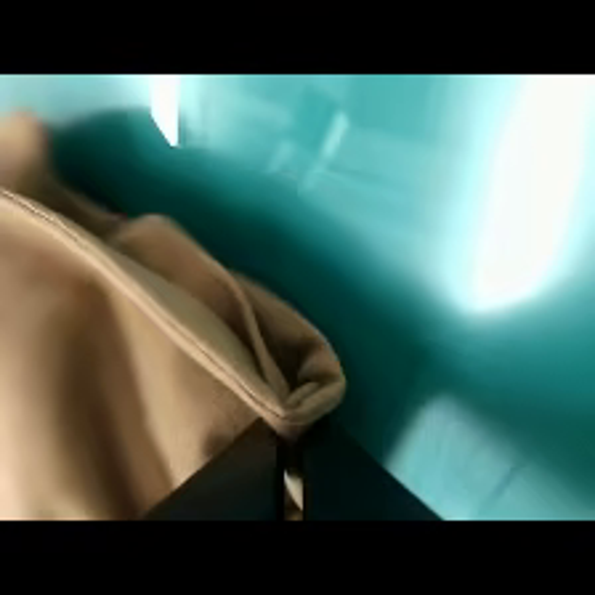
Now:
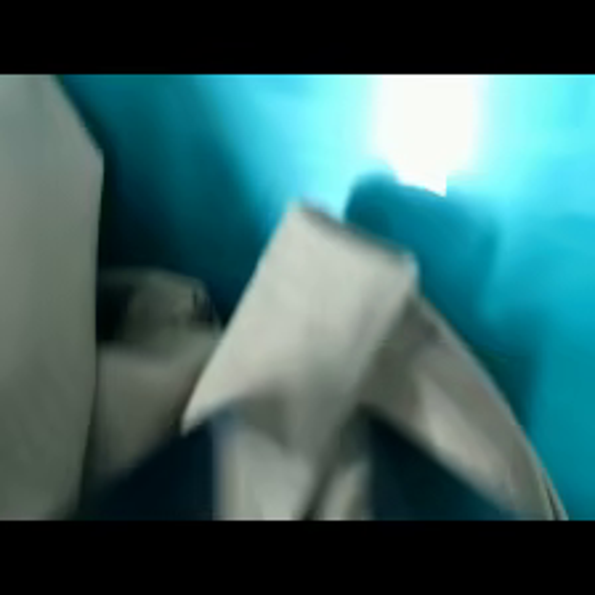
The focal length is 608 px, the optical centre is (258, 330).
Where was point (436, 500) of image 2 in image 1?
on the gripper
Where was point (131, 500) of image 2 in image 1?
on the gripper
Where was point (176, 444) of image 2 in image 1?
on the gripper
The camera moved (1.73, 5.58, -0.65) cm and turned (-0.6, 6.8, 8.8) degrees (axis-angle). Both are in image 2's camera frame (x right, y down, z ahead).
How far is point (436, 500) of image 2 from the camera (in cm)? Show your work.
Same point in image 1: it moves with the camera, so can't triangulate
Depth: about 11.1 cm
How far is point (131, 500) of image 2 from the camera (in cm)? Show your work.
Same point in image 1: it moves with the camera, so can't triangulate
Depth: about 11.1 cm
